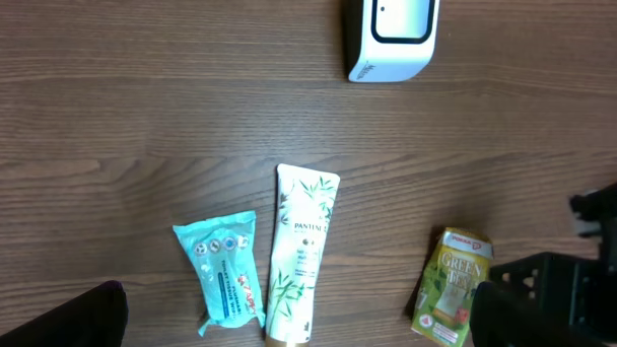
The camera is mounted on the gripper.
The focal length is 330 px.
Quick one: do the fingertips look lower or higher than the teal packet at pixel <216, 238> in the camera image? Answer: Lower.
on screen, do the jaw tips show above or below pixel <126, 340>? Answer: Above.
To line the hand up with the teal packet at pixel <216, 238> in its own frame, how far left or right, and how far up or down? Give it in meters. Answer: Left 0.080m / down 0.131m.
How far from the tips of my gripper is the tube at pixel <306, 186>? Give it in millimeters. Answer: 281mm.
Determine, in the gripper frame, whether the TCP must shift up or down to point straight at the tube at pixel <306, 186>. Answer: Down.
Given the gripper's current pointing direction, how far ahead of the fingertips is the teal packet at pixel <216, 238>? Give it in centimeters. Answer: 21.3cm.
